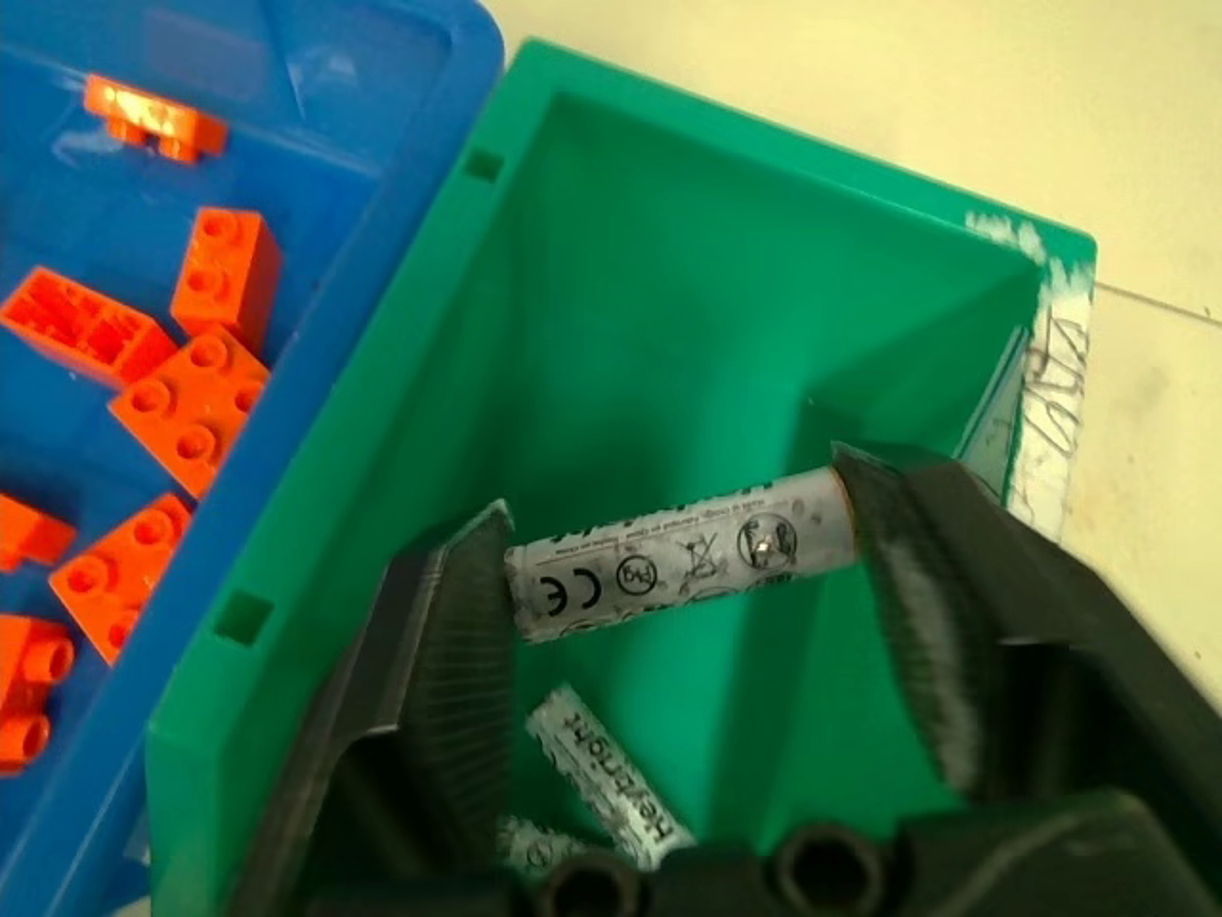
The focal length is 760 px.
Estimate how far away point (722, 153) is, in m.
0.139
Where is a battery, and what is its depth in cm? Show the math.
Position in the image: (673, 541)
Edges: (670, 511), (692, 600)
Apparent size = sqrt((692 - 670)^2 + (600 - 511)^2) = 92 px
Real size: about 1.2 cm
Depth = focal length * real size / apparent size = 760 * 1.2 / 92 = 9.9 cm
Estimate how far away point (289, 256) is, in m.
0.203
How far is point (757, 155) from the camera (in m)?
0.138
